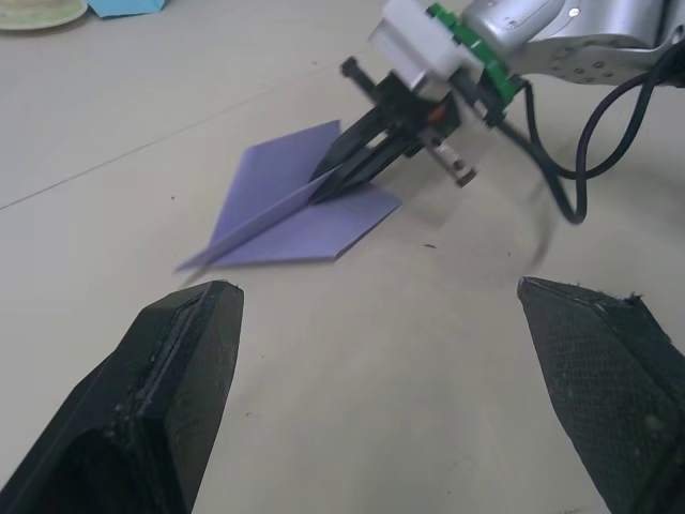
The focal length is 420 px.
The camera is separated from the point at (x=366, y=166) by 27.3 cm.
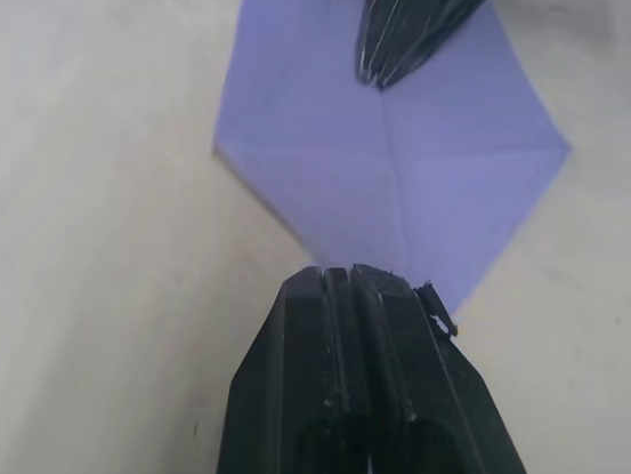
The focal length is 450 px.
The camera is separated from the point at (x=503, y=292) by 10.7 cm.
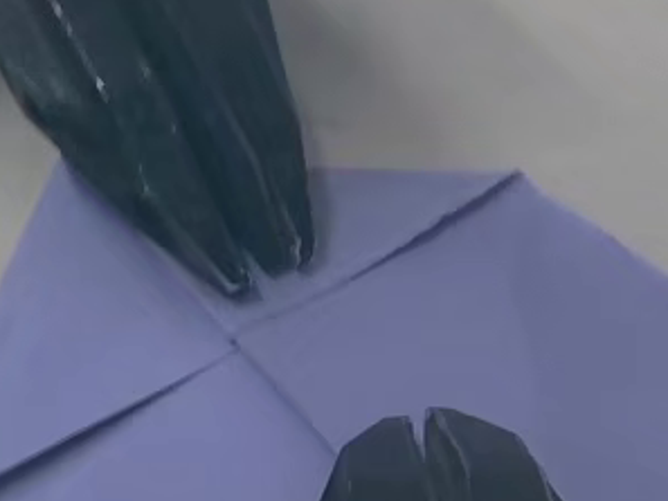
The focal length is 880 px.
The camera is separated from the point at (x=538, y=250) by 12.3 cm.
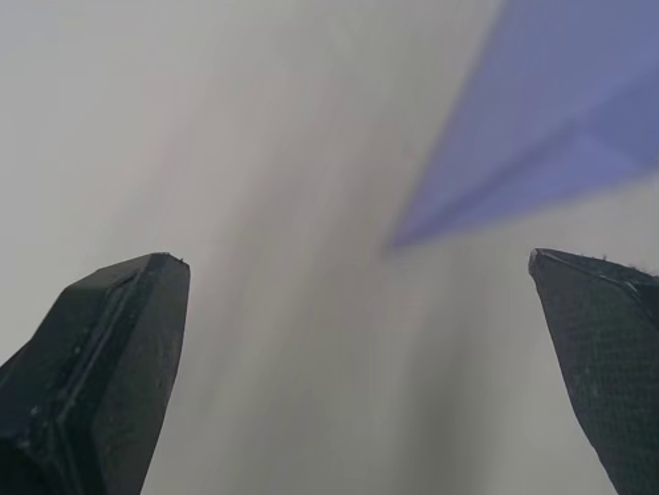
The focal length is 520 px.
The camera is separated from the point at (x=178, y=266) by 9.6 cm.
